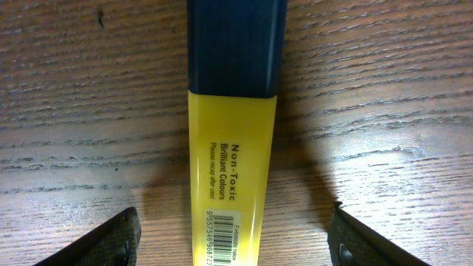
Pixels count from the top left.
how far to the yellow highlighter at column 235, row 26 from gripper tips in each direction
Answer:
right by 0.1 cm; up by 7.0 cm; back by 1.0 cm
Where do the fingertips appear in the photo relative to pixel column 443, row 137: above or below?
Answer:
below
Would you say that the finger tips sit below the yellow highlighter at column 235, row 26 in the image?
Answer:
yes
